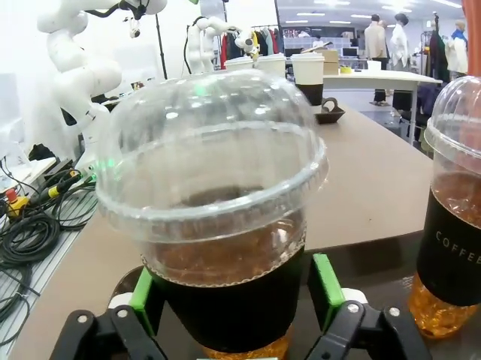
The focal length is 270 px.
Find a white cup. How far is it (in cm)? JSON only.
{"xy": [273, 64], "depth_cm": 73.8}
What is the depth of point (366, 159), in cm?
45.1
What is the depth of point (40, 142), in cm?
252.3
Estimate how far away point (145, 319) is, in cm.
9.6
